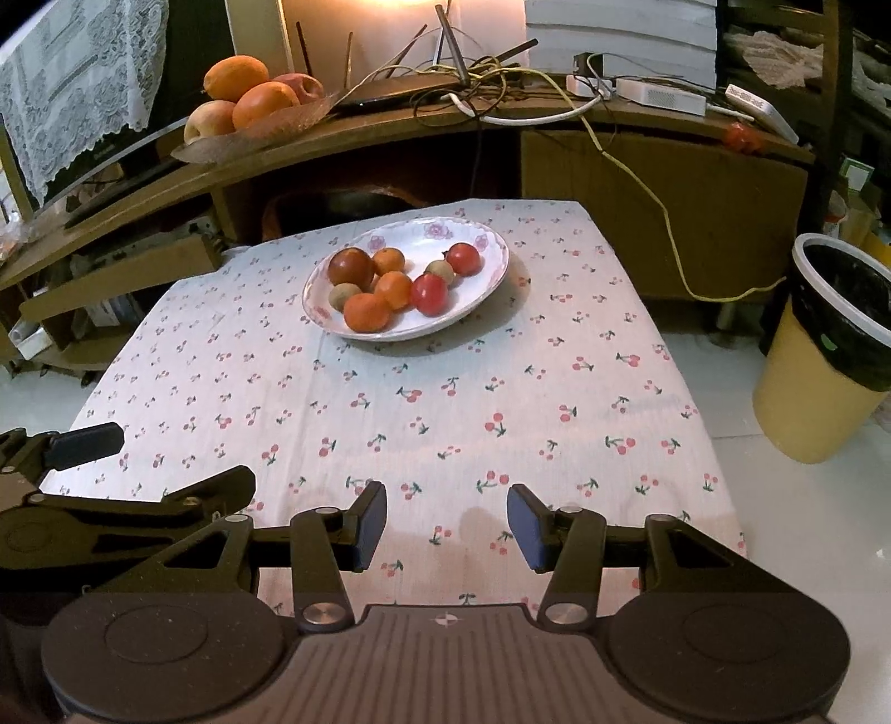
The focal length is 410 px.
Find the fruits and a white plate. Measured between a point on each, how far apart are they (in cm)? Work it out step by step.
Fruits: pixel (399, 282), depth ≈ 32.1 cm
White plate: pixel (490, 279), depth ≈ 32.3 cm
Offset across the image ≈ 7.4 cm
Depth offset = 32.3 − 32.1 = 0.2 cm
Total distance = √(offset across the image² + depth offset²) = √(7.4² + 0.2²) = 7.4 cm
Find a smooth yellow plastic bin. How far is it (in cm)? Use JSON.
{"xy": [802, 401], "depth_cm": 41.2}
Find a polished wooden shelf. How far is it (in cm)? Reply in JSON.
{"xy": [390, 120], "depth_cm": 38.7}
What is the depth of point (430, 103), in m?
0.447
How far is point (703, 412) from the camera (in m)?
0.551
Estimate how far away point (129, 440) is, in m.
0.287
